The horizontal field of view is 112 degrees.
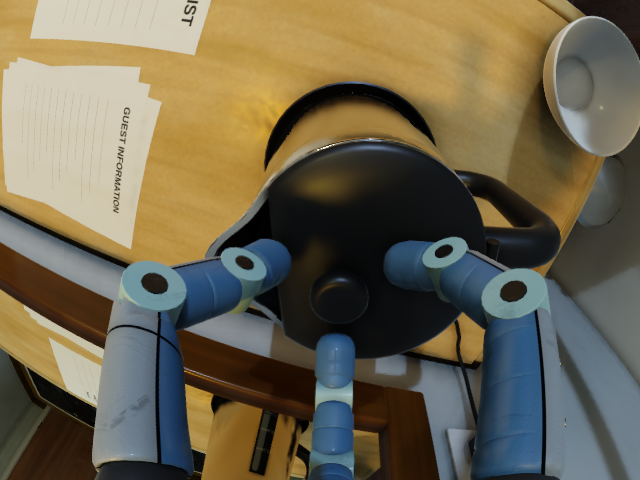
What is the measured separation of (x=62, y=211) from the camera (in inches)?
15.27

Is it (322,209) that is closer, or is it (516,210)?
(322,209)

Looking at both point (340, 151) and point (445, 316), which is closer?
point (340, 151)

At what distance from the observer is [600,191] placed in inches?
26.83

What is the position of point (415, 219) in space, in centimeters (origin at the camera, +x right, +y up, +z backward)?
(3.9, 0.8, -13.1)

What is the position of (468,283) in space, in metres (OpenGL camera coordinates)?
(0.041, -0.012, -0.084)

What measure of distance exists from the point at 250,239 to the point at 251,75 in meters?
0.212

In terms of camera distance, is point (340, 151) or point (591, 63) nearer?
point (340, 151)

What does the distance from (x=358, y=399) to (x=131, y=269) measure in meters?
0.327

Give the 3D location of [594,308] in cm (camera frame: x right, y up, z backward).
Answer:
(96.1, -24.0, -84.2)

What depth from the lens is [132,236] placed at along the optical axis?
39.8cm

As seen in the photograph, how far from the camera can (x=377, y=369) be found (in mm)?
425

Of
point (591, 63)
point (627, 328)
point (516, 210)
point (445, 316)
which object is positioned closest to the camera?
point (445, 316)

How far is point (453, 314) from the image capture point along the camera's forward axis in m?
0.155

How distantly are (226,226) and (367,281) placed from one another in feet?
0.912

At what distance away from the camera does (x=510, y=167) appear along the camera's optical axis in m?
0.330

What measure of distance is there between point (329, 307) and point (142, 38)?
36.6 centimetres

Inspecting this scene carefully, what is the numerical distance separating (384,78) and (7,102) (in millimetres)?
558

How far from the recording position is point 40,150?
34.5 centimetres

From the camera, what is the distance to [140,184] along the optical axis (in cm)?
36.5

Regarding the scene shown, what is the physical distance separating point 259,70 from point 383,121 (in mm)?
204

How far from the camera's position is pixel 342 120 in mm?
167

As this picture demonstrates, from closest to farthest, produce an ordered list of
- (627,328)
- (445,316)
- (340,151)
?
(340,151) → (445,316) → (627,328)
